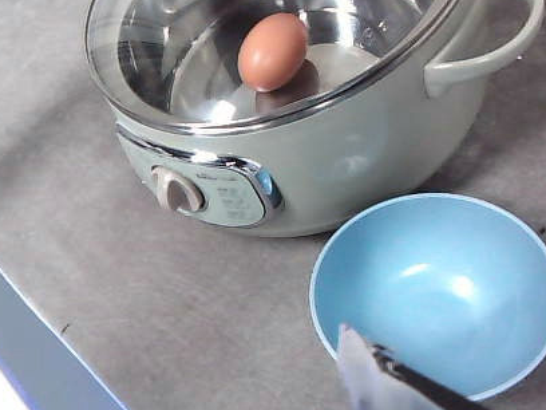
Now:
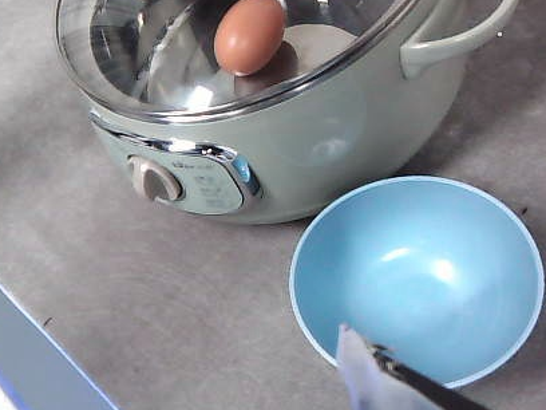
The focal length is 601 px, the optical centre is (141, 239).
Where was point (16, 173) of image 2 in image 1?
[37, 182]
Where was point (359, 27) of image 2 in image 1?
[381, 48]
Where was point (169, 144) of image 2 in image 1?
[192, 155]
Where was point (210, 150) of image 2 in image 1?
[234, 162]
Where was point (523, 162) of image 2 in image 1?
[542, 183]
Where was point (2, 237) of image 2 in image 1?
[21, 245]
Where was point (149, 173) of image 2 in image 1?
[172, 184]
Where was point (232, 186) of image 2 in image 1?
[254, 199]
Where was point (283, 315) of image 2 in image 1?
[301, 327]
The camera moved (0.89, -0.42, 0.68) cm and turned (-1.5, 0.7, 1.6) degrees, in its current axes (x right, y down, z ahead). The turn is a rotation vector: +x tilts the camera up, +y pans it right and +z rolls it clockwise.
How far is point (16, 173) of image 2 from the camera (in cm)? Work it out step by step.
Match in image 1: (37, 182)
Lens distortion: small
Corrected for the turn = (37, 182) rotated by (1.5, -0.7, -1.6) degrees = (27, 169)
Disparity in x = 27 − 16 = 11 px
Pixels from centre = 27 − 141 = -114 px
Depth = (focal length × move right − pixels from centre × move ahead) ÷ disparity = (601 × 0.89 − (-114) × 0.68) ÷ 11 = (534.89 − (-77.52)) ÷ 11 = 612.41 ÷ 11 = 55.7 cm
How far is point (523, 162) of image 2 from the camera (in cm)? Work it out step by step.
Match in image 1: (542, 183)
Lens distortion: small
Corrected for the turn = (542, 183) rotated by (1.5, -0.7, -1.6) degrees = (531, 157)
Disparity in x = 531 − 523 = 8 px, too small to triangulate
Depth by eye ≈ 36.9 cm
